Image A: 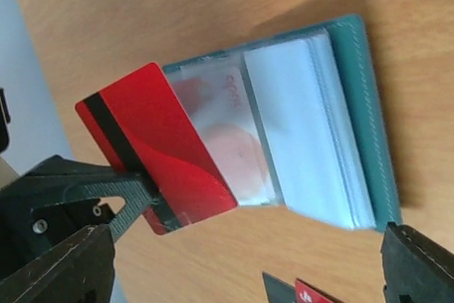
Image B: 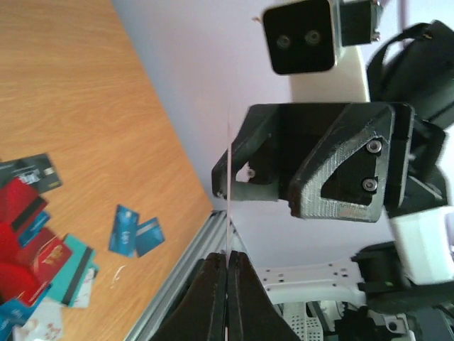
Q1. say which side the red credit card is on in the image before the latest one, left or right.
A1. left

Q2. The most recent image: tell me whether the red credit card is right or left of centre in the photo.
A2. left

